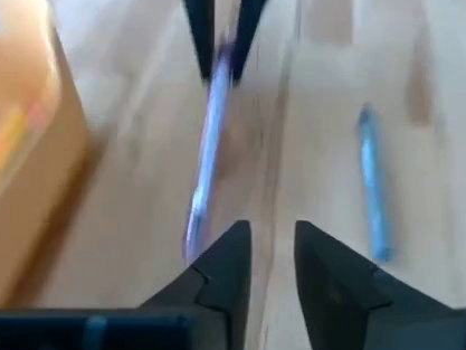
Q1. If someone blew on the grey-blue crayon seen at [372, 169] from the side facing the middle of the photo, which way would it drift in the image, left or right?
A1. right

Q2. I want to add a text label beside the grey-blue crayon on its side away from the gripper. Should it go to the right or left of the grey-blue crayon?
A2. right

